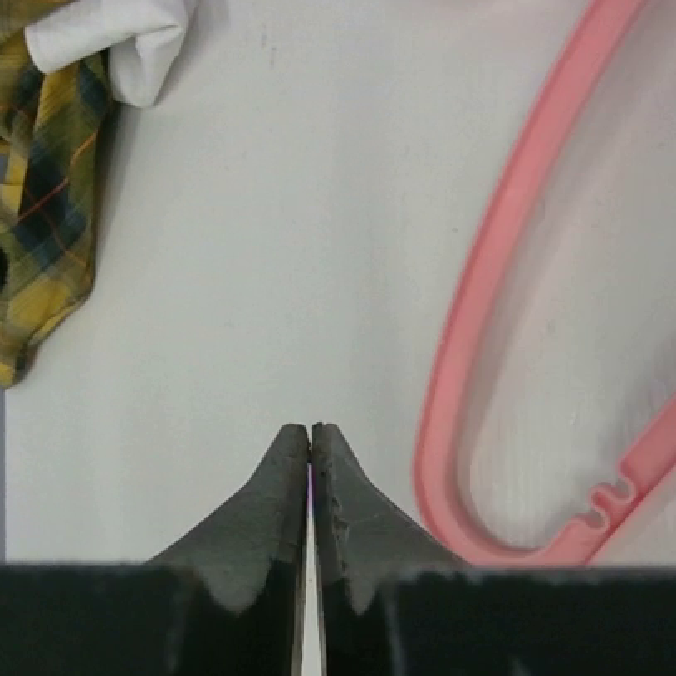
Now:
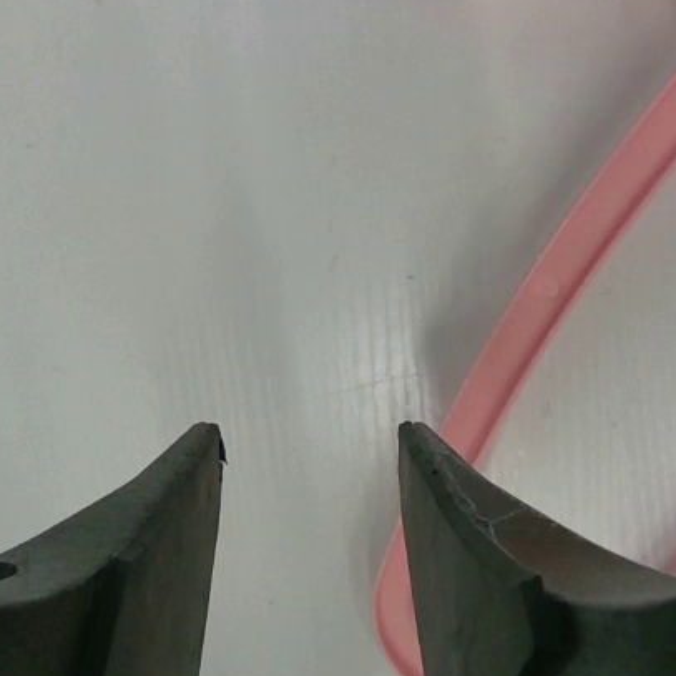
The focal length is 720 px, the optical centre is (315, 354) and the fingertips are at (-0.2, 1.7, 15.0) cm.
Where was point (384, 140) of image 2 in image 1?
[436, 129]
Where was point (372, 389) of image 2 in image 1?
[428, 319]
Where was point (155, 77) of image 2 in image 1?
[301, 111]
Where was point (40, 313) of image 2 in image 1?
[227, 285]
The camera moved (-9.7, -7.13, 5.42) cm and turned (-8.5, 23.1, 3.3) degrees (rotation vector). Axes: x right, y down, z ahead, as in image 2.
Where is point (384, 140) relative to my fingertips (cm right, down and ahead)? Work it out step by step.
Same point in image 1: (436, 129)
Lens distortion: small
With the camera's turn undone = (436, 129) rotated by (8.5, -23.1, -3.3) degrees = (121, 0)
Parallax in x = 121 - 384 = -263 px
Pixels from centre = 121 - 315 = -194 px
Depth = (focal length · move right - pixels from centre · move ahead) / parallax = (720 · (-9.7) - (-194) · 5.42) / (-263) = (-6984 - (-1051.48)) / (-263) = -5932.52 / (-263) = 22.6 cm
Right of the camera = (x - centre x) · depth / focal length = (384 - 315) · 22.6 / 720 = 2.2 cm
Down from the camera = (y - centre y) · depth / focal length = (140 - 354) · 22.6 / 720 = -6.7 cm
Offset = (right, down, depth) - fingertips = (2.2, -6.7, 22.6) - (-0.2, 1.7, 15.0) = (2.4, -8.4, 7.6) cm
Between the fingers? no
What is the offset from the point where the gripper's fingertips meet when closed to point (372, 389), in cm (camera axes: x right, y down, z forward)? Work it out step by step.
Same point in image 1: (428, 319)
Lens distortion: small
With the camera's turn undone = (428, 319) rotated by (8.5, -23.1, -3.3) degrees = (126, 209)
Parallax in x = 126 - 372 = -246 px
Pixels from centre = 126 - 315 = -189 px
Depth = (focal length · move right - pixels from centre · move ahead) / parallax = (720 · (-9.7) - (-189) · 5.42) / (-246) = (-6984 - (-1024.38)) / (-246) = -5959.62 / (-246) = 24.2 cm
Right of the camera = (x - centre x) · depth / focal length = (372 - 315) · 24.2 / 720 = 1.9 cm
Down from the camera = (y - centre y) · depth / focal length = (389 - 354) · 24.2 / 720 = 1.2 cm
Offset = (right, down, depth) - fingertips = (1.9, 1.2, 24.2) - (-0.2, 1.7, 15.0) = (2.1, -0.5, 9.2) cm
Between the fingers? no
